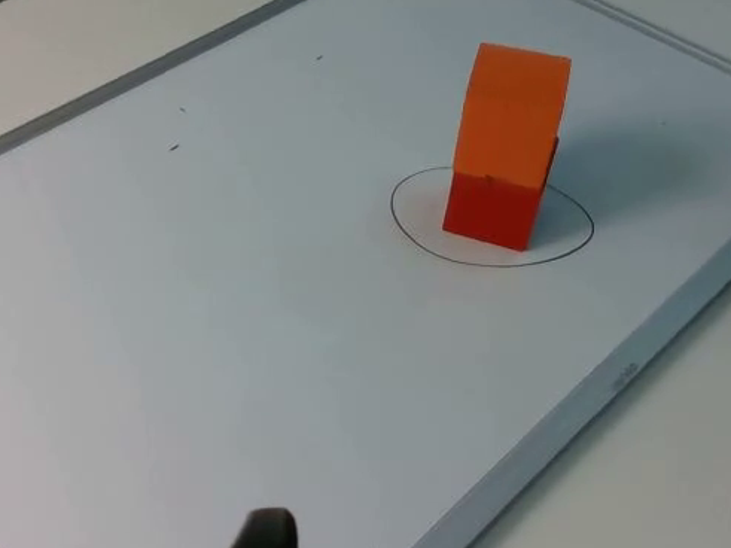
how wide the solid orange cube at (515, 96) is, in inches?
about 2.0 inches
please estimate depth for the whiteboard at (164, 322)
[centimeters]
about 49.5 centimeters
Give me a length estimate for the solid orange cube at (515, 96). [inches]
about 4.3 inches
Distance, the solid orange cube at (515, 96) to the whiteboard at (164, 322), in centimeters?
about 22.0 centimeters
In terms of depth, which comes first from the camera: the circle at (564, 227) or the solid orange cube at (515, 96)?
the solid orange cube
